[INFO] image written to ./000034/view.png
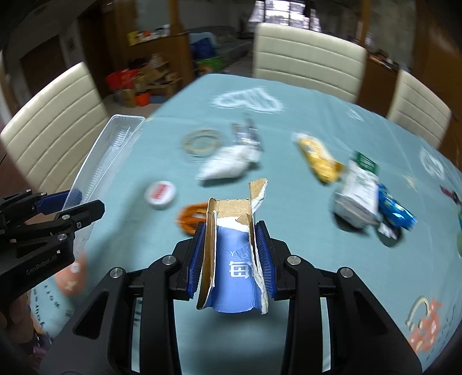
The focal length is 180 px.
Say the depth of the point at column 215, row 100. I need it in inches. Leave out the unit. 15.4
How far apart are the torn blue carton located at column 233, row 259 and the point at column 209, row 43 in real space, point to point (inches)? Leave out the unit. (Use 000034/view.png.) 115.2
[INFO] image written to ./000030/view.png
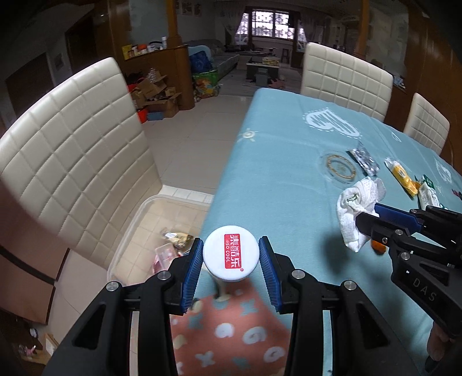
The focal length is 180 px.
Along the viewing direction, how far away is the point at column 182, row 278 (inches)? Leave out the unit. 3.1
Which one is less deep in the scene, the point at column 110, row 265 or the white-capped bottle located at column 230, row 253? white-capped bottle located at column 230, row 253
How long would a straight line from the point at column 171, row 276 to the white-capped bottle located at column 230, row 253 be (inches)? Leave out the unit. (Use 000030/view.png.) 1.9
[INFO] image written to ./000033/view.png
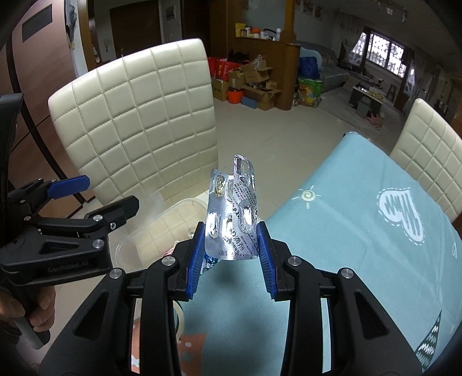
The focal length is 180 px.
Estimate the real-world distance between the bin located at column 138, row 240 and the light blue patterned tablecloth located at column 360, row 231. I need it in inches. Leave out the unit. 23.8
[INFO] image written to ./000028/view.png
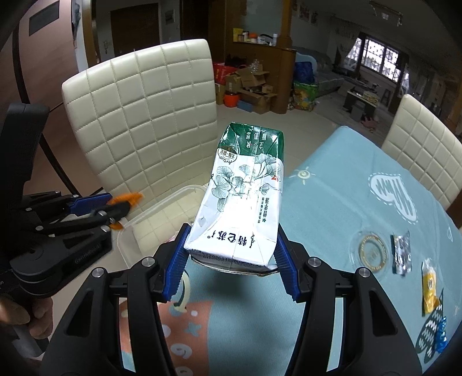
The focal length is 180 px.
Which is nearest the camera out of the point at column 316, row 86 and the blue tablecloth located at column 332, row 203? blue tablecloth located at column 332, row 203
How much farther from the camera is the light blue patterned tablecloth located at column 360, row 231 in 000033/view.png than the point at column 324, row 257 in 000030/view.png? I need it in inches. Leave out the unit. 1.6
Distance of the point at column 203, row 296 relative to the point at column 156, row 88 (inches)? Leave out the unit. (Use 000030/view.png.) 85.8
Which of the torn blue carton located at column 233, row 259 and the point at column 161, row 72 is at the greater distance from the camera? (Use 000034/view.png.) point at column 161, row 72
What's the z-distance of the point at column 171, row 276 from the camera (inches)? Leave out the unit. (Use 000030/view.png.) 3.0
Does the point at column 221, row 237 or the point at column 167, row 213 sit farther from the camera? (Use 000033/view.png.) point at column 167, row 213
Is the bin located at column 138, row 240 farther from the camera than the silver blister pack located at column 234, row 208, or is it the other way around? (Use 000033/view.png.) bin
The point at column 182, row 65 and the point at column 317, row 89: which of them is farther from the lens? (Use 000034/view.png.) point at column 182, row 65
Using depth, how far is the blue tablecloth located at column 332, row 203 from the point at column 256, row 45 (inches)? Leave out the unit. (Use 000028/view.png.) 89.0
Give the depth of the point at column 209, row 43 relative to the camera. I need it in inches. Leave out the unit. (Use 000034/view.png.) 80.2
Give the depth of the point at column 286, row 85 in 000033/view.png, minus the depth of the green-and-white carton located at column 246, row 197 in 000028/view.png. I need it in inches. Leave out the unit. 66.5
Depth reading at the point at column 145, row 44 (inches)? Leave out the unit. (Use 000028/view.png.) 100.9
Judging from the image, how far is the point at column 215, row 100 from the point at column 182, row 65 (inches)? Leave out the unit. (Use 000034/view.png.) 77.9
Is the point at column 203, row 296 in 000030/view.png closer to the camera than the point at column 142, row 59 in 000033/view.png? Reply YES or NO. YES
